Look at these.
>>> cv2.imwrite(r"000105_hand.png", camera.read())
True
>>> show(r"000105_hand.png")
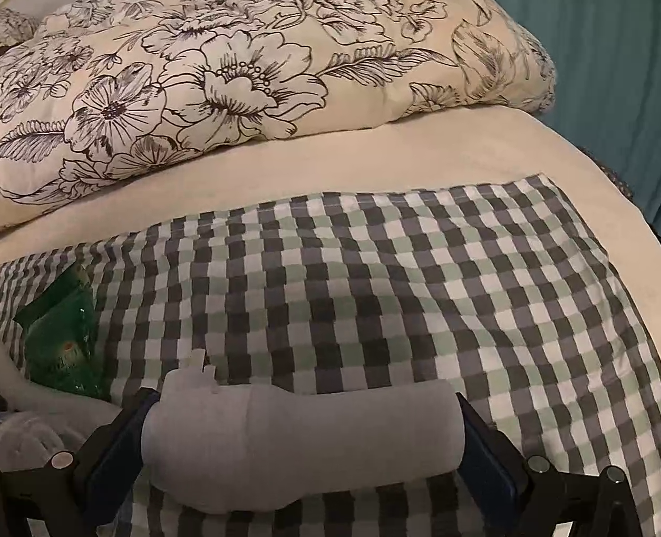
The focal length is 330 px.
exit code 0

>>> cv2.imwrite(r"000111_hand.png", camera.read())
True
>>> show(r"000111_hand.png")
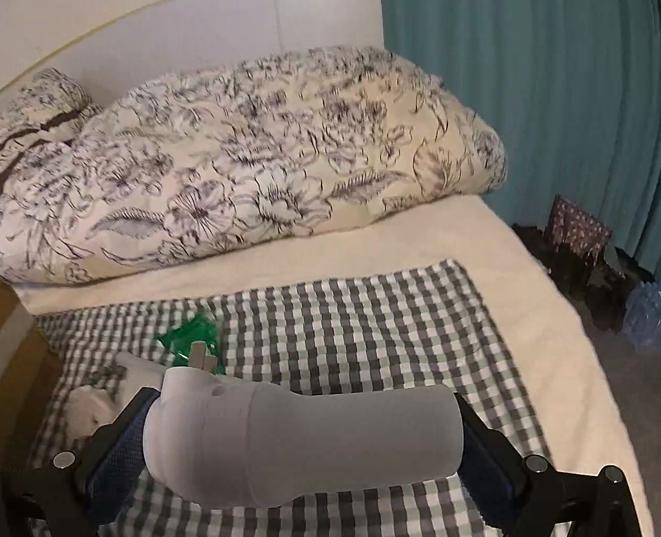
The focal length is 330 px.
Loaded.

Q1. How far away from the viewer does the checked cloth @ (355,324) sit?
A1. Around 32.4 centimeters.

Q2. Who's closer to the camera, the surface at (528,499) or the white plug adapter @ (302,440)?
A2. The surface at (528,499) is the nearer one.

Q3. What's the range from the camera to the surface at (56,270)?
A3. 38.8 centimeters, roughly.

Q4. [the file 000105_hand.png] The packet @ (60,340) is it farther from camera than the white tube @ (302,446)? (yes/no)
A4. yes

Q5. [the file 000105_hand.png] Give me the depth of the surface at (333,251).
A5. That's 15.7 centimeters.

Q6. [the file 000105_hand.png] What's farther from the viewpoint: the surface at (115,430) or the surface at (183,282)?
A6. The surface at (183,282) is the farther one.

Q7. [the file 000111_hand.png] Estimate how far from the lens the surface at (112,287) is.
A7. Close to 42.3 centimeters.

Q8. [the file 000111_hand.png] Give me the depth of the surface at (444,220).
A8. 48.5 centimeters from the camera.

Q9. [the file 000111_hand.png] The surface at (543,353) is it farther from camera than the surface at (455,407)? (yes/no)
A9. yes

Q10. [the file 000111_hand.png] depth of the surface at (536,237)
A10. Approximately 141.0 centimeters.

